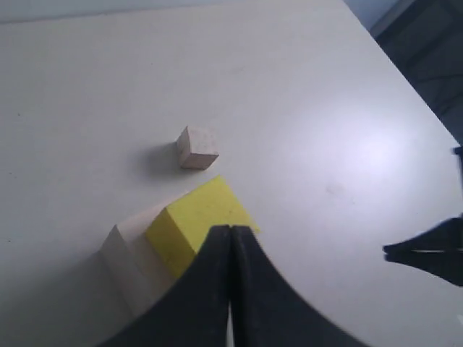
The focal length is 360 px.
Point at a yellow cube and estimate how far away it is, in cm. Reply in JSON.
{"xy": [199, 220], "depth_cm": 27.2}
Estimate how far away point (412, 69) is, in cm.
218.0
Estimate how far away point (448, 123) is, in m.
2.020
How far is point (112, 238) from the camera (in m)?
0.318
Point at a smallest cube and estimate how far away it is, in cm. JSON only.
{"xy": [197, 148], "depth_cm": 42.5}
